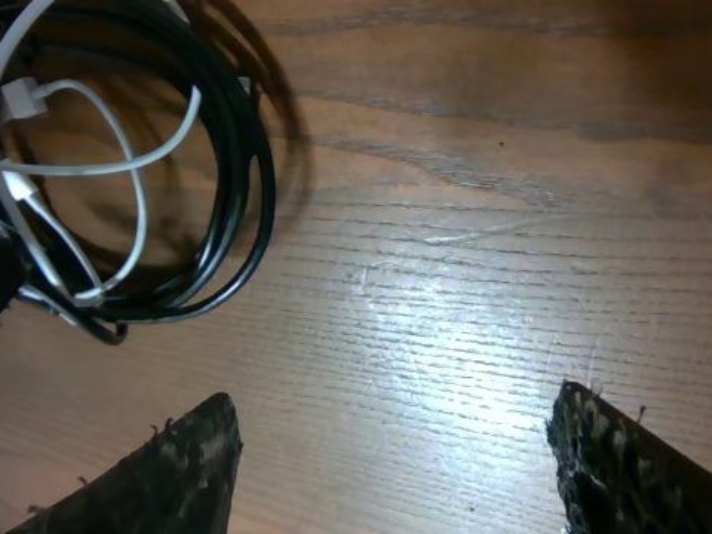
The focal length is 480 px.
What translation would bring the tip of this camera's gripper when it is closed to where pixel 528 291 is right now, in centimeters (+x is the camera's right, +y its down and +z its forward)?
(5.1, -2.6, 5.8)

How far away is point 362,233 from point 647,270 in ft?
0.295

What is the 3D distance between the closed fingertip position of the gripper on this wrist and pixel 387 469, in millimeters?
122

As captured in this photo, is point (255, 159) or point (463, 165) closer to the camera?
point (463, 165)

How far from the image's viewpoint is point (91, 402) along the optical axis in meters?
0.268

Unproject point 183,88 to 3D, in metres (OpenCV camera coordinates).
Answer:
(-0.059, -0.062, 0.169)

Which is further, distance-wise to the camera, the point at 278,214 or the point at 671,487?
the point at 278,214

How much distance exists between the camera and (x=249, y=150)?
0.161m

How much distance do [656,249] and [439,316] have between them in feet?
0.231

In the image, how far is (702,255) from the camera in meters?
0.129

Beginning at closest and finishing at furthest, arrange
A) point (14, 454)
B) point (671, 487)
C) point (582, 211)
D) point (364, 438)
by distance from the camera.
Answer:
point (671, 487), point (582, 211), point (364, 438), point (14, 454)

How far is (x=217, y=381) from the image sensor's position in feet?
0.736

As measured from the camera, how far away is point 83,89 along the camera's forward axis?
7.27 inches

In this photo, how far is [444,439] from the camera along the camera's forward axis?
0.187 metres

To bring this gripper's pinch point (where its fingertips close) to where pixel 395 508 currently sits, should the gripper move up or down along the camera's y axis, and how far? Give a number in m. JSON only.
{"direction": "down", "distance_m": 0.072}

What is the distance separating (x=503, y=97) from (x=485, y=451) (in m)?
0.128

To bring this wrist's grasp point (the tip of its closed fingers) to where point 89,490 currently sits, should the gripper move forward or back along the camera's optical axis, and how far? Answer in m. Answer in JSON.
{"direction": "back", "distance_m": 0.033}

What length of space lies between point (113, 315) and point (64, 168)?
0.061 metres

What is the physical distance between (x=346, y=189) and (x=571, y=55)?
0.257ft

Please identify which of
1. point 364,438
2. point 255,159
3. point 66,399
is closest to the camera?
point 255,159

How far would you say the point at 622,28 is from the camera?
118 millimetres

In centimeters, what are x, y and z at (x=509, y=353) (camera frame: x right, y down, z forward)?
(5.3, 3.0, 16.3)

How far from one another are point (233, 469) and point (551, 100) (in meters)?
0.122

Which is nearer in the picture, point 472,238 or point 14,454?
point 472,238

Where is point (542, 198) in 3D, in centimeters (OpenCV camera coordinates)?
(5.6, -2.1, 14.0)

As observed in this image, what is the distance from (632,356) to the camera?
14.7 cm

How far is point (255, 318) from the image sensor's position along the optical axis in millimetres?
201
